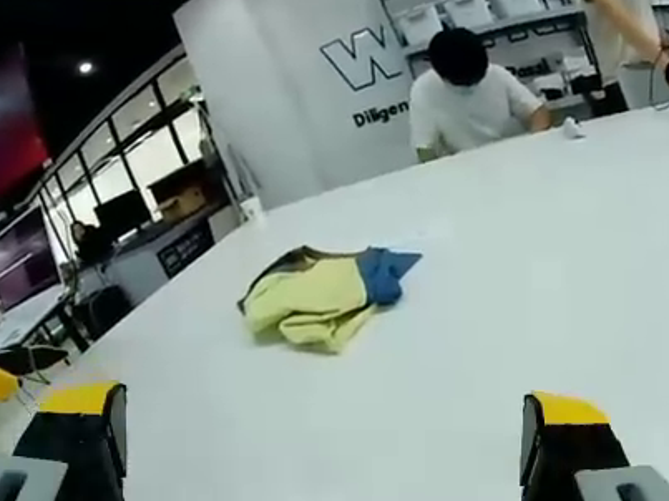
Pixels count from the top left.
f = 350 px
dist the surface at 324,12 to the surface at 359,40 (feet): 1.3
the surface at 369,171 depth (from camera) (feet): 9.6
the surface at 359,40 depth value (feet): 8.1
measured distance the surface at 246,140 to the surface at 150,244 (feet): 3.9
measured depth of the surface at 203,183 (feet): 9.2
farther from viewpoint the surface at 246,140 vs the surface at 150,244: surface at 246,140
est. distance the surface at 369,171 to the surface at 203,183 (feet): 4.7
